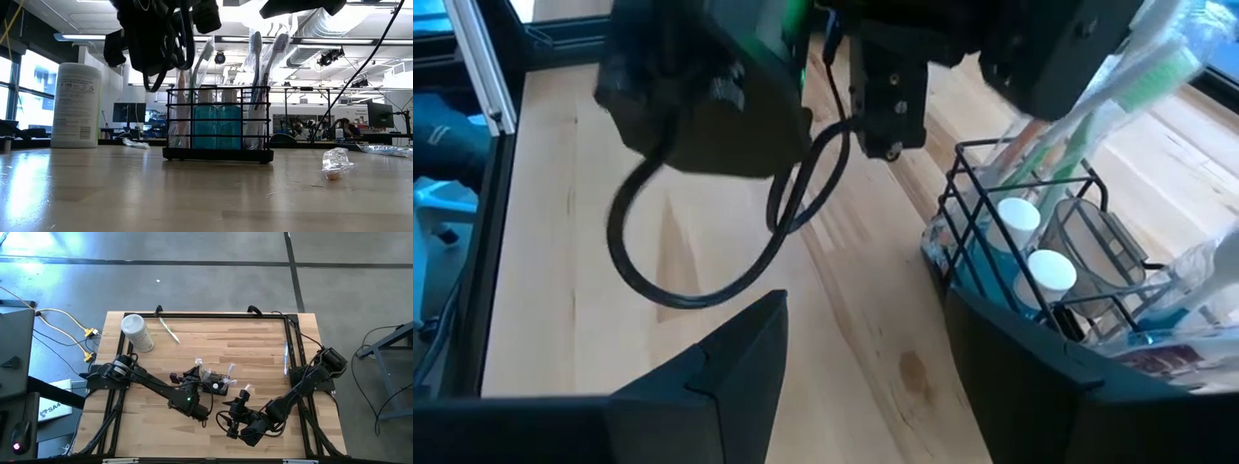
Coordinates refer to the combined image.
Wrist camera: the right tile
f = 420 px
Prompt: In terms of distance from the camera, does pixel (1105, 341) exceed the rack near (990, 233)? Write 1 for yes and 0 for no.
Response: 0

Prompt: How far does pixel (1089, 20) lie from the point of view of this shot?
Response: 115 millimetres

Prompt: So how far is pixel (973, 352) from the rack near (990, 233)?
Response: 149 millimetres

